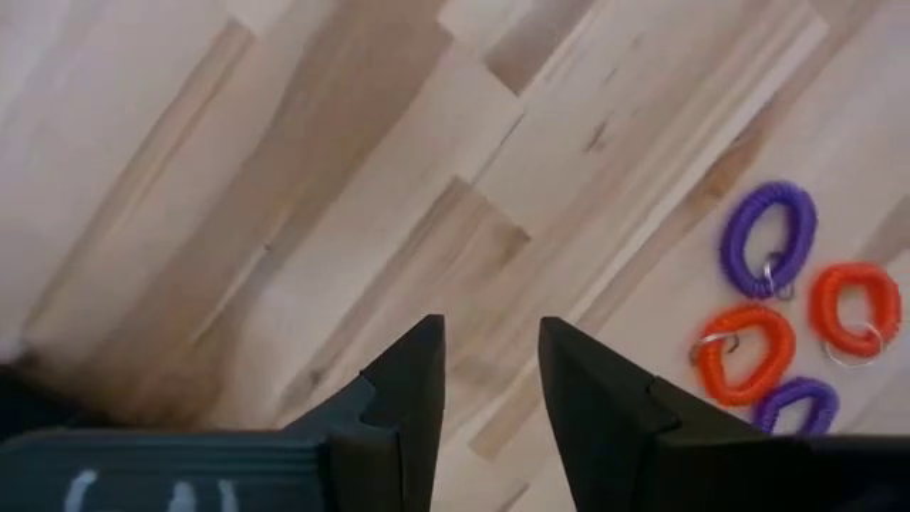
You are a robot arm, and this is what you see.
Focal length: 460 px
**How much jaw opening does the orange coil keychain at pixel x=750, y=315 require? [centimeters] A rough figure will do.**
about 5 centimeters

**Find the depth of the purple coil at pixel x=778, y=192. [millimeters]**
about 218 millimeters

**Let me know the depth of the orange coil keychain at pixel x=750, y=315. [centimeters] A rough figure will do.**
about 23 centimeters

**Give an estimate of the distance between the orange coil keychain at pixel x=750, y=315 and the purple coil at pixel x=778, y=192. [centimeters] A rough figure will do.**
about 6 centimeters

